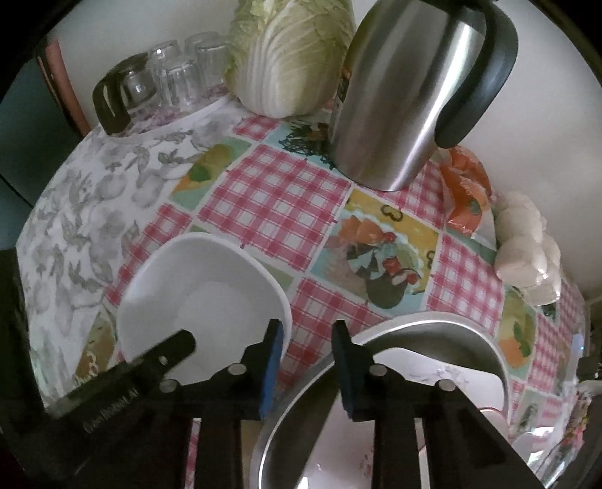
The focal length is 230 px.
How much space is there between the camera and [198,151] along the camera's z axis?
0.781 feet

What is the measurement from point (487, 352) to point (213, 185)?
1.002 feet

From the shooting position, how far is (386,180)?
0.232m

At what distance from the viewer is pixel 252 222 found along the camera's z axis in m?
0.212

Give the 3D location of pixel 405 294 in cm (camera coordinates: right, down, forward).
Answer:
(9.7, 2.8, 20.7)

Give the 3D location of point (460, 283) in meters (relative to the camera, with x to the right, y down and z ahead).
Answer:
(0.175, 0.021, 0.218)

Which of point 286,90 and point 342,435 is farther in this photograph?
point 286,90

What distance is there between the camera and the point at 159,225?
202 mm

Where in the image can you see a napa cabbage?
(289, 56)

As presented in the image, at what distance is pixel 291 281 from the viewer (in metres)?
0.200

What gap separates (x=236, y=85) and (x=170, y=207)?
166mm

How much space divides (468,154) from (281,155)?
0.865 ft

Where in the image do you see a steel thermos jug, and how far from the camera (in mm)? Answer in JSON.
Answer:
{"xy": [406, 94], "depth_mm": 139}

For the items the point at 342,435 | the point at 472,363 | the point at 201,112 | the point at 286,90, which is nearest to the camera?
the point at 342,435

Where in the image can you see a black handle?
(116, 101)

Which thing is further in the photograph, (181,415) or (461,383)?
(461,383)

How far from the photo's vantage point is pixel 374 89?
149mm

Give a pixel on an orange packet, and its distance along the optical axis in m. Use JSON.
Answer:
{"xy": [466, 187], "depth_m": 0.215}

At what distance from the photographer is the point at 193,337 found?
14.7 centimetres

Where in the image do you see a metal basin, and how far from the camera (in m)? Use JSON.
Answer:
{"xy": [432, 327], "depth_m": 0.139}

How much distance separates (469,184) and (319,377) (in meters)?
0.270

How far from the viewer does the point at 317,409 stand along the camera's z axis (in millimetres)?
121
